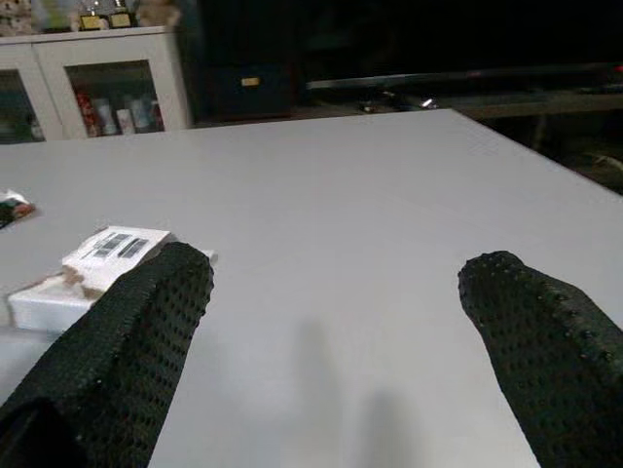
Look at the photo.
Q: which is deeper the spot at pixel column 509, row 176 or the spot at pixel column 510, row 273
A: the spot at pixel column 509, row 176
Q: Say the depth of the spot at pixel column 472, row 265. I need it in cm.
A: ~10.2 cm
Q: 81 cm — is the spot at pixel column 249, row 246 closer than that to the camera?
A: yes
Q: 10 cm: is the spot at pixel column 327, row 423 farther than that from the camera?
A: yes
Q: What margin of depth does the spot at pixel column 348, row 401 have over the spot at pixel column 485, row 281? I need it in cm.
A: ~8.9 cm
